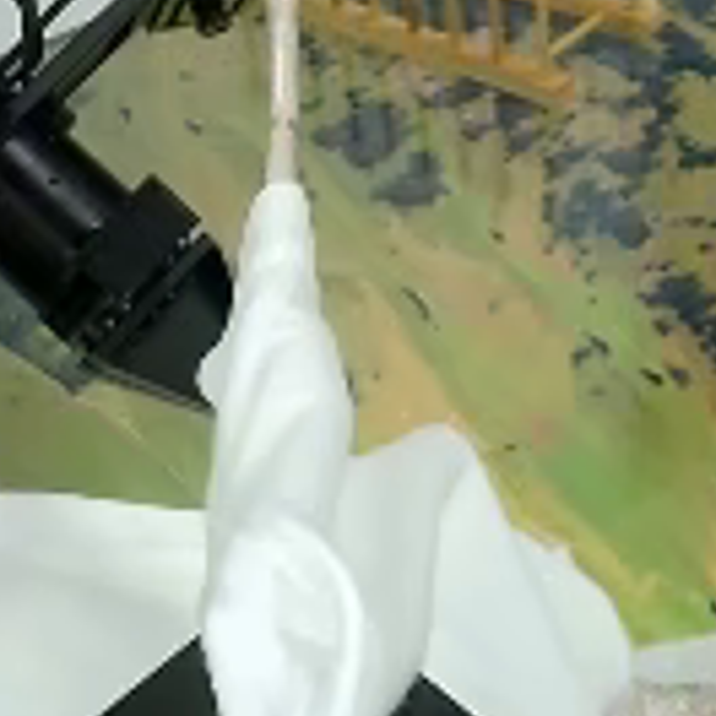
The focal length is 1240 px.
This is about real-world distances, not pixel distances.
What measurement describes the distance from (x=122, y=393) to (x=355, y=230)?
0.631 ft

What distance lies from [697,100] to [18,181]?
483 millimetres

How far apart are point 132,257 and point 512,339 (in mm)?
234

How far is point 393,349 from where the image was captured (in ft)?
2.327

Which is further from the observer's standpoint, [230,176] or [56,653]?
[230,176]

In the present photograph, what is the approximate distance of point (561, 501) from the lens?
2.003 ft

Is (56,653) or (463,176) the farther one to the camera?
(463,176)

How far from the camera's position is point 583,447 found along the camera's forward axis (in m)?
0.636

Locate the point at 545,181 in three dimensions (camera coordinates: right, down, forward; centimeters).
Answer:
(11.8, -11.1, 81.5)

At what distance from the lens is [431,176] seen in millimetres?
836

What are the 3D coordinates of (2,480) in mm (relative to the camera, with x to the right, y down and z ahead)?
(-194, 66, 667)

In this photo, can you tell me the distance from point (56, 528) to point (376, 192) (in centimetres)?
32.9

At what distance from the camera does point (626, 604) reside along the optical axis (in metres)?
0.561

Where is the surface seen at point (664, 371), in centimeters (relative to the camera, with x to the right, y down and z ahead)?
(16.1, 0.8, 67.1)

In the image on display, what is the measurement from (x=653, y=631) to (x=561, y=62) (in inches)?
19.47

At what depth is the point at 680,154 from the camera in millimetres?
813

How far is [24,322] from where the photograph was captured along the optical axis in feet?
2.528

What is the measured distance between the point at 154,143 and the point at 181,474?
0.343 m

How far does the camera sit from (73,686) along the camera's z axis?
1.803ft

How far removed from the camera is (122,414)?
27.30 inches
